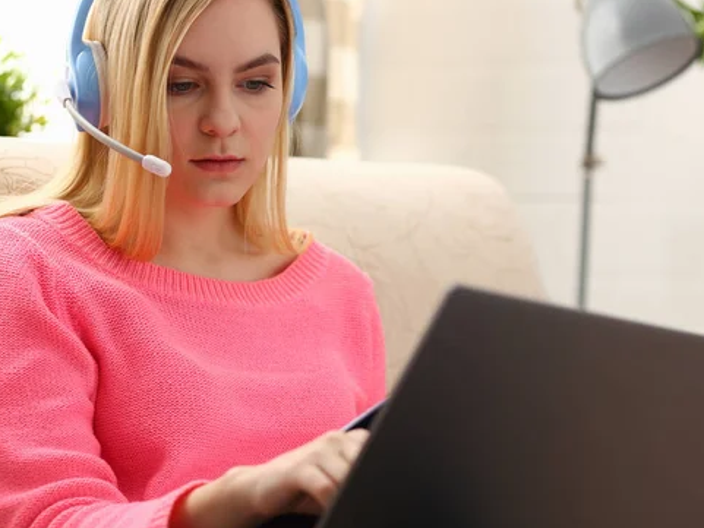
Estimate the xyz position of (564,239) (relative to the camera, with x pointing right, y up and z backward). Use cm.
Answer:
(50, 6, -265)

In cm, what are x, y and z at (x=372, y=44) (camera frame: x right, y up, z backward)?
(5, 52, -267)

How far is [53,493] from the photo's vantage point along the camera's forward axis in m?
0.80

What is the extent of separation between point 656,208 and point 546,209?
0.25 meters

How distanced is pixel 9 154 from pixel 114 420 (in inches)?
14.6

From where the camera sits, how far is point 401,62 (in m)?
2.66

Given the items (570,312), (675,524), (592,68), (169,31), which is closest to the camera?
(570,312)

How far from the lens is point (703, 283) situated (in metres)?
2.60

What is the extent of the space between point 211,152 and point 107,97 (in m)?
0.10

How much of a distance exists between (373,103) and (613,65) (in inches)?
40.8

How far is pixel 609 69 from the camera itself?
5.76 feet

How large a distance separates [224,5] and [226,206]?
0.65ft

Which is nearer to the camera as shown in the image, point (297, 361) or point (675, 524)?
point (675, 524)

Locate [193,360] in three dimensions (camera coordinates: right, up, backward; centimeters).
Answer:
(-13, -8, -93)

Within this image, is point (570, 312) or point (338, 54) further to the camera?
point (338, 54)

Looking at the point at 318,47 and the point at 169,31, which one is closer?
the point at 169,31

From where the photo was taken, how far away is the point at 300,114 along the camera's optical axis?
2.44 m

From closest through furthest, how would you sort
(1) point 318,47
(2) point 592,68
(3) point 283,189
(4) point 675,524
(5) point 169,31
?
(4) point 675,524 < (5) point 169,31 < (3) point 283,189 < (2) point 592,68 < (1) point 318,47

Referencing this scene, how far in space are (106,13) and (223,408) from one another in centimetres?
34

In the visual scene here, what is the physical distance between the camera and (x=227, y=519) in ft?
2.30

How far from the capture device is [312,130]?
2461mm

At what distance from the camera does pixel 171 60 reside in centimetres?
92

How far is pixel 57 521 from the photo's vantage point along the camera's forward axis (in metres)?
0.78
